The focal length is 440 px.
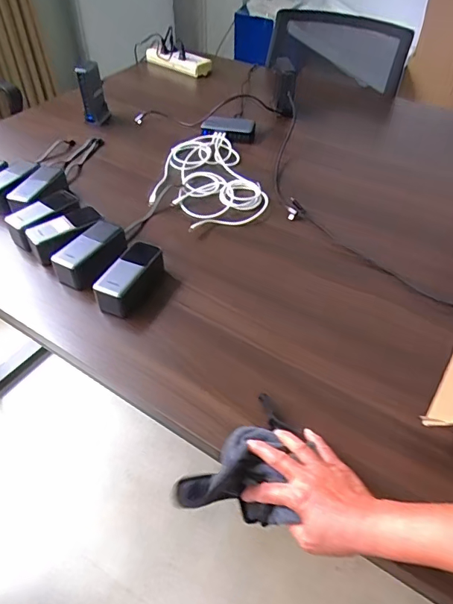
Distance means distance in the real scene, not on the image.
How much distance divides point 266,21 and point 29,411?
7.698 ft

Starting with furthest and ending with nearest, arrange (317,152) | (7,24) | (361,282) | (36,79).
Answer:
(36,79), (7,24), (317,152), (361,282)

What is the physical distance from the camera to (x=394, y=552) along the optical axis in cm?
40.3

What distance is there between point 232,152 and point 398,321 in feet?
1.930

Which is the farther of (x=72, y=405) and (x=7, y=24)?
(x=7, y=24)

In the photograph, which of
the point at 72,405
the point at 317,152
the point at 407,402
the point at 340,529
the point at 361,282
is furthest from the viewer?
the point at 72,405

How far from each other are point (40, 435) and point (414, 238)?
4.116 ft

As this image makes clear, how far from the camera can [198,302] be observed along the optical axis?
2.372 feet

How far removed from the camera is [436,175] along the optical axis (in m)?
0.979

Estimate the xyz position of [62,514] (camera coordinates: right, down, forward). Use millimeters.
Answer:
(-463, 603, 1247)

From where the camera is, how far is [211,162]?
103.3cm

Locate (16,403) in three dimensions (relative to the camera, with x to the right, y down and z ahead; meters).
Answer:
(-0.702, 0.338, 1.473)

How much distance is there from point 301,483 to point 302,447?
0.043 metres

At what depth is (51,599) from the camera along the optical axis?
42.20 inches

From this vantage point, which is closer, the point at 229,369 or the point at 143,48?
the point at 229,369

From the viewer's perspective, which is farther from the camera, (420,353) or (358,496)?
(420,353)

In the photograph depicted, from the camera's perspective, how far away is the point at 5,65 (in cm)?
203.8

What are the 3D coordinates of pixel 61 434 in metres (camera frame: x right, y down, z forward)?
(-0.534, 0.428, 1.423)

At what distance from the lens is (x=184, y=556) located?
1.117m

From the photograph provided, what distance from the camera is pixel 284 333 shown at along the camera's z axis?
0.674m

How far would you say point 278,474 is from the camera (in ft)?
1.656

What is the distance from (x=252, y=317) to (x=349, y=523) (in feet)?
1.107

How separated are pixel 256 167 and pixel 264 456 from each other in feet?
2.418
